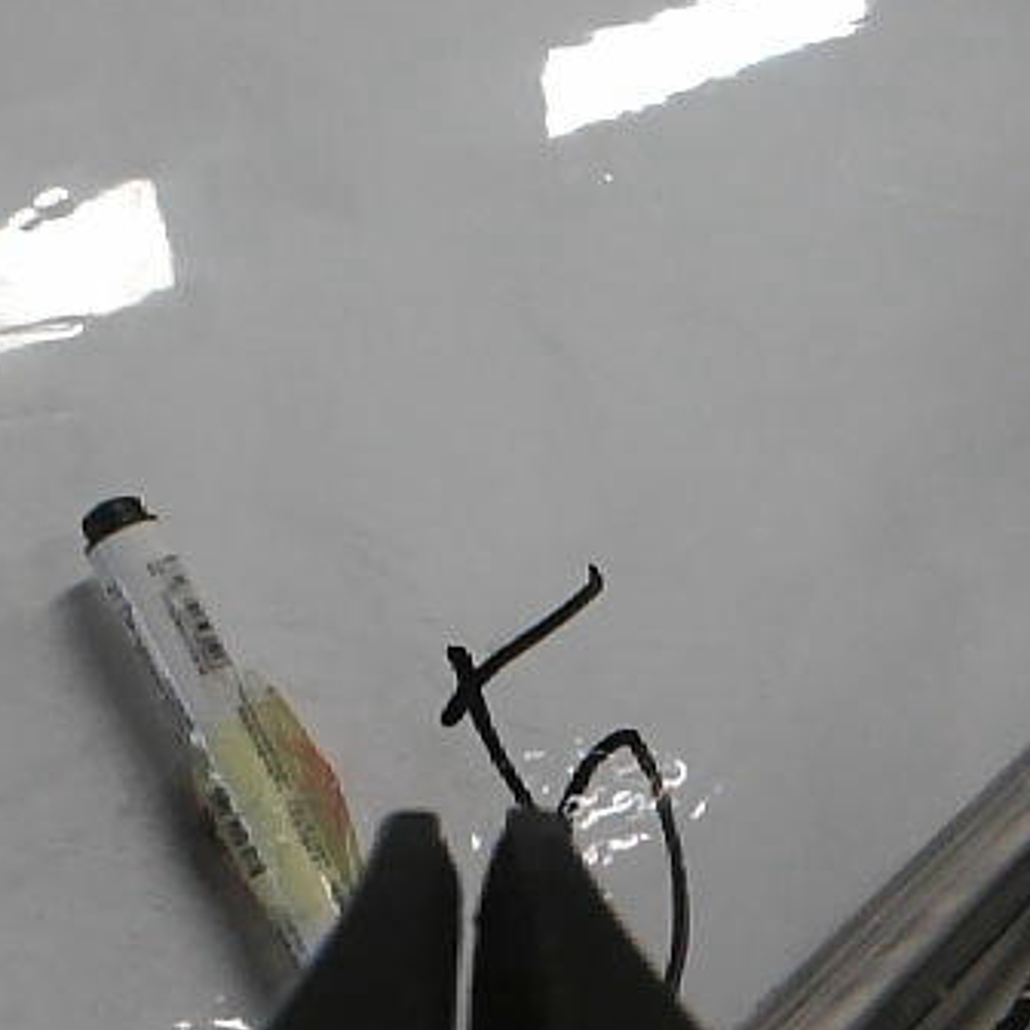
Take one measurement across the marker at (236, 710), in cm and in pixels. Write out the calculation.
Real size ~ 2.1 cm
Edges: (181, 741), (275, 689)
Size in pixels = sqrt((275 - 181)**2 + (741 - 689)**2) = 107 px
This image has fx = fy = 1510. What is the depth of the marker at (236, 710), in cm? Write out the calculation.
Distance = focal length * real size / size in pixels = 1510 * 2.1 / 107 = 29.6 cm
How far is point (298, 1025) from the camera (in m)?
0.081
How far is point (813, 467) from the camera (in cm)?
41.5
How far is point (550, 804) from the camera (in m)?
0.337
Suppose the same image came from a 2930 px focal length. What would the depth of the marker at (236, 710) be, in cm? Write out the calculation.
Distance = focal length * real size / size in pixels = 2930 * 2.1 / 107 = 57.5 cm
